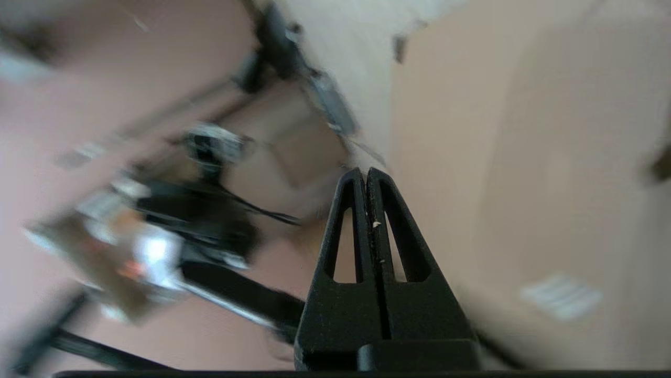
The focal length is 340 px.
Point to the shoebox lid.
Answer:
(525,157)

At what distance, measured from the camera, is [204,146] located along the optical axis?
0.427 metres

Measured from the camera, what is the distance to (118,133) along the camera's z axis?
4.413ft
